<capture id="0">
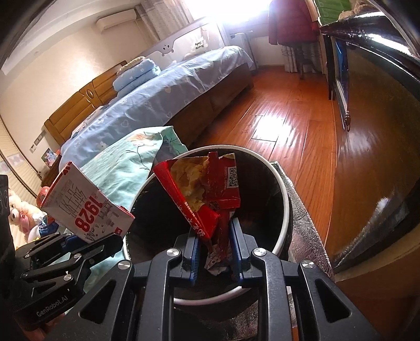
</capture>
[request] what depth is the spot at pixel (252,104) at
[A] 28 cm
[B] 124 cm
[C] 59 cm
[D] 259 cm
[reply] [B]
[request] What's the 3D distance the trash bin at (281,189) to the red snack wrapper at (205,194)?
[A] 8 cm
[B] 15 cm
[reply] [A]
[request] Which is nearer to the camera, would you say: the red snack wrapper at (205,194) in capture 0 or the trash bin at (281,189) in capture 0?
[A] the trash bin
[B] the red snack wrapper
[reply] [B]
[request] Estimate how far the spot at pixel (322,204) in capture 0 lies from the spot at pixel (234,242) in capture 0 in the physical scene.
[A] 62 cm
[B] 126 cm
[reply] [A]
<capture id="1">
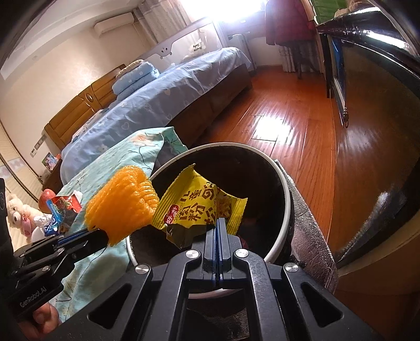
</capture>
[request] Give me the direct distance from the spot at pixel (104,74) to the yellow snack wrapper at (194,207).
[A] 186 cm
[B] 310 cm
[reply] [B]
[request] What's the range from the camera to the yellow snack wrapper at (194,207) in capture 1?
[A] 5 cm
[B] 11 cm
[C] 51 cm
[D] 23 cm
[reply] [B]
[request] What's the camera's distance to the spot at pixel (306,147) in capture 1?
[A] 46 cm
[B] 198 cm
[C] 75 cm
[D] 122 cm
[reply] [C]
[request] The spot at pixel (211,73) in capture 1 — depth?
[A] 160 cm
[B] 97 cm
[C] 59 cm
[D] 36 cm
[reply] [B]
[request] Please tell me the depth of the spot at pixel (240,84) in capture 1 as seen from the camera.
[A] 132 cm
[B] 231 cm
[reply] [A]
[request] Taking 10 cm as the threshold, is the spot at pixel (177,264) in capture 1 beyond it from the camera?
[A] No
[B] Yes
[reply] [A]
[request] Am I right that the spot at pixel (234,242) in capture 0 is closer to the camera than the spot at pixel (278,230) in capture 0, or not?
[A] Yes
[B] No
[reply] [A]
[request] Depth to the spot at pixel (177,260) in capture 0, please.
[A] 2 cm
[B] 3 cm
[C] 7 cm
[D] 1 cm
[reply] [C]
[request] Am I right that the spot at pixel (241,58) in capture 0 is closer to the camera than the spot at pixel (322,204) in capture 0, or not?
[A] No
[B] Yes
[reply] [A]
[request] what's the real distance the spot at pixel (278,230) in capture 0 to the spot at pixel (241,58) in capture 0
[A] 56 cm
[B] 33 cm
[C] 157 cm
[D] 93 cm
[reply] [C]
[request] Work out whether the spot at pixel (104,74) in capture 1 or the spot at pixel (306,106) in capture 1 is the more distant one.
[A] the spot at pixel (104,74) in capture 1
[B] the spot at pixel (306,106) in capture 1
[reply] [A]
